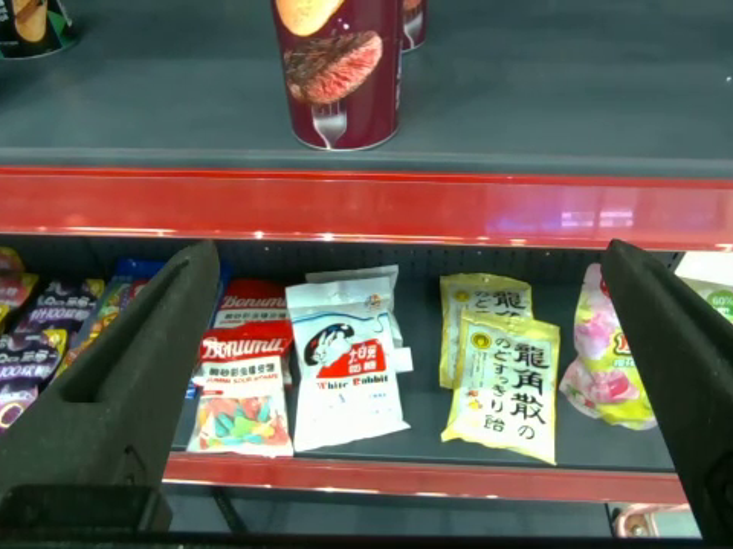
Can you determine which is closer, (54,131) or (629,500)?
(54,131)

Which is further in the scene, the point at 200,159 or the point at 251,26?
the point at 251,26

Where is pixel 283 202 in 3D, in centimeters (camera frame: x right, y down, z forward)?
(-4.7, -4.0, 27.6)

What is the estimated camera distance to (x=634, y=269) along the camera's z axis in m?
0.111

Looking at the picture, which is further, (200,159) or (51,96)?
(51,96)

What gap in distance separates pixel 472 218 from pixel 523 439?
39.4cm

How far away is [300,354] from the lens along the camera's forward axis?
25.04 inches

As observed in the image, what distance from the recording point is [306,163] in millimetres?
274

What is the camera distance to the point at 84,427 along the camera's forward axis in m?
0.073

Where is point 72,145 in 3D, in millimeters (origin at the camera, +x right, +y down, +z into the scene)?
(-174, -76, 294)

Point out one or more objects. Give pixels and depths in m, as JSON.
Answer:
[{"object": "maroon can", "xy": [339, 69], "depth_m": 0.242}]

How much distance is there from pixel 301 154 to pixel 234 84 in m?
0.113

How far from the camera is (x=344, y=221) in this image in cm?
27.8

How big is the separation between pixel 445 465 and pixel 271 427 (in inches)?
8.25

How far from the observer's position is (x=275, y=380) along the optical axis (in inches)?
24.44

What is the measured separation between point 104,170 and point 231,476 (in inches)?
17.24

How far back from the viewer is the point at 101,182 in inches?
10.97

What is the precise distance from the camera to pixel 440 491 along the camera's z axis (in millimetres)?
586
